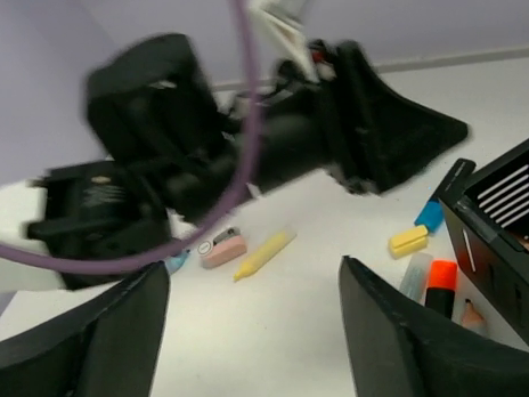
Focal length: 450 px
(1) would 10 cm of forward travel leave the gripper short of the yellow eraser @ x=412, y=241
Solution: yep
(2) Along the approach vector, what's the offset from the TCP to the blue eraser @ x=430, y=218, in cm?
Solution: Projected onto the approach axis, the distance from the fingertips to the blue eraser @ x=430, y=218 comes to 23.5 cm.
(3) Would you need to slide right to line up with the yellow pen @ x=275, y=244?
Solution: yep
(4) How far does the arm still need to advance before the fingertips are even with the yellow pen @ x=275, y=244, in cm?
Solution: Ignoring sideways offset, the yellow pen @ x=275, y=244 is ahead of the fingertips along the gripper's pointing direction by 26.4 cm.
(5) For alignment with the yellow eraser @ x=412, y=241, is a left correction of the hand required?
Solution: nope
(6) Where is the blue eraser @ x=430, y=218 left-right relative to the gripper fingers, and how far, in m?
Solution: The left-right offset of the blue eraser @ x=430, y=218 with respect to the end effector is 0.187 m to the right.
